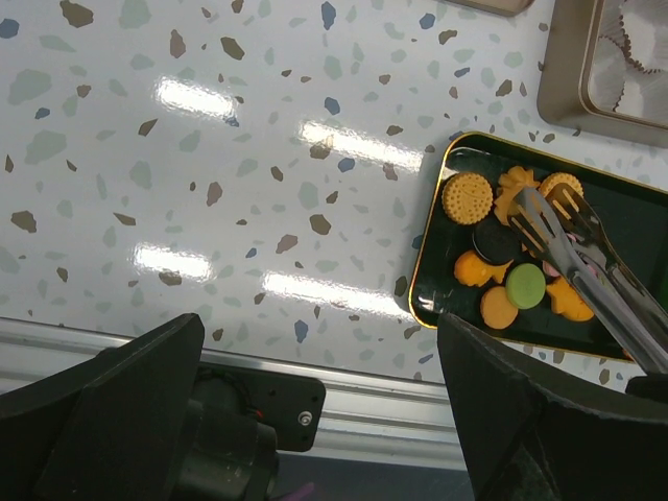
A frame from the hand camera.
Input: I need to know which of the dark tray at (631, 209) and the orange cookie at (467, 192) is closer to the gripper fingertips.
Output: orange cookie
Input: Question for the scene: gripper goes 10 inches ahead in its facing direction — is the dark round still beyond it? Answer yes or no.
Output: no
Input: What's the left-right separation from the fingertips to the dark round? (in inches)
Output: 6.0 to the right
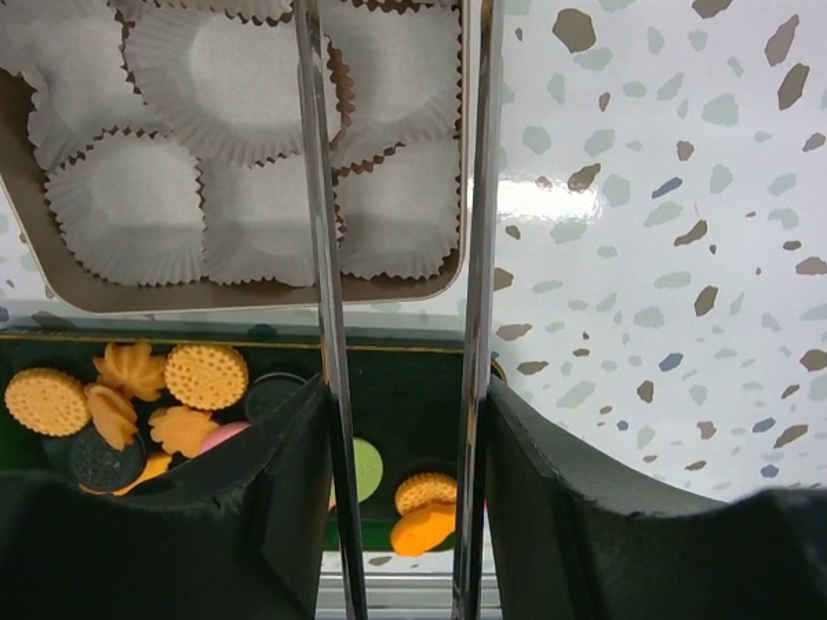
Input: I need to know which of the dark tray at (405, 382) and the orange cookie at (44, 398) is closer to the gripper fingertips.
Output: dark tray
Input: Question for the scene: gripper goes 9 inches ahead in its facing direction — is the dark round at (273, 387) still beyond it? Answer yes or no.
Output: no
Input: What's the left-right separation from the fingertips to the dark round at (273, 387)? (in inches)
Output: 3.2 to the left
